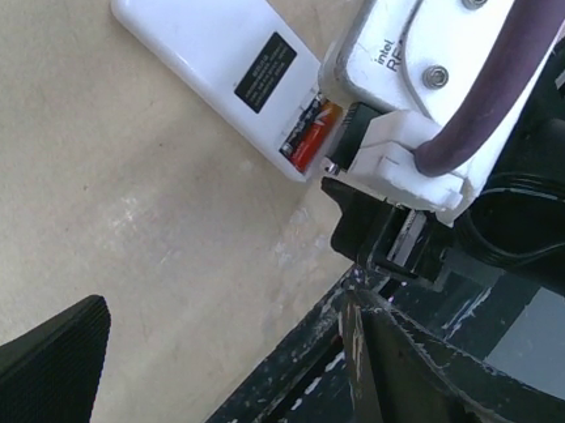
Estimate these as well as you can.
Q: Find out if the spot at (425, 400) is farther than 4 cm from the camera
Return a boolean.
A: true
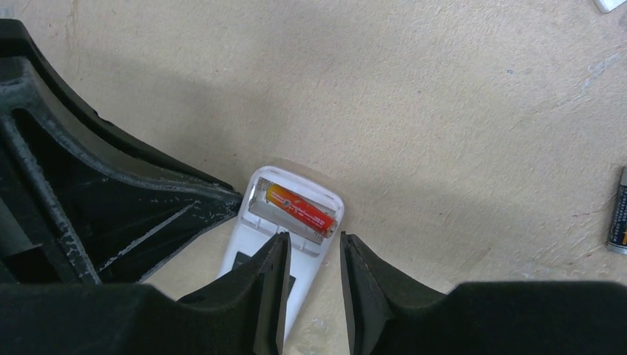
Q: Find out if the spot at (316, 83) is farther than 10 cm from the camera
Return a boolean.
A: true
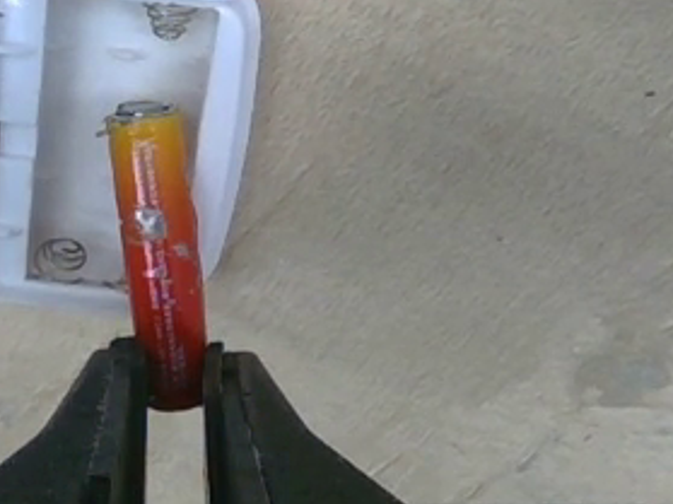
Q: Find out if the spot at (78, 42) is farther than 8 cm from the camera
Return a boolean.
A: true
